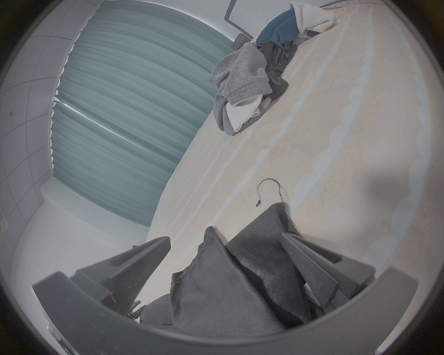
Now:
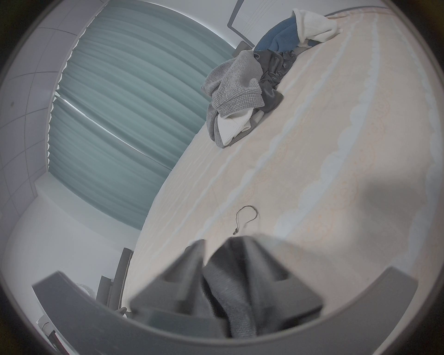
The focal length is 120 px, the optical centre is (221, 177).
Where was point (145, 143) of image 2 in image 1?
[149, 140]
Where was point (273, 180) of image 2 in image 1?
[288, 154]
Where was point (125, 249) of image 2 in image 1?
[134, 246]
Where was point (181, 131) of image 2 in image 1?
[184, 126]
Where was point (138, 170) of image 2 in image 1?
[143, 168]
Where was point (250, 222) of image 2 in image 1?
[271, 192]
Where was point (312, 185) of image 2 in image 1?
[323, 153]
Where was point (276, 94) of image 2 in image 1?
[282, 82]
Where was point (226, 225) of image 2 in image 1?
[247, 200]
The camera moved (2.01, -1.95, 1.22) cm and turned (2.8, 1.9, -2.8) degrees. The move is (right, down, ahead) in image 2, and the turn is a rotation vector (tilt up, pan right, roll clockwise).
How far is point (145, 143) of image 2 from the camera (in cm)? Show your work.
Match in image 1: (149, 140)
Lens distortion: too large to triangulate
Depth by eye ~ 139.7 cm
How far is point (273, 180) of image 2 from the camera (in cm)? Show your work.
Match in image 1: (288, 154)
Lens distortion: too large to triangulate
Depth by eye ~ 11.5 cm
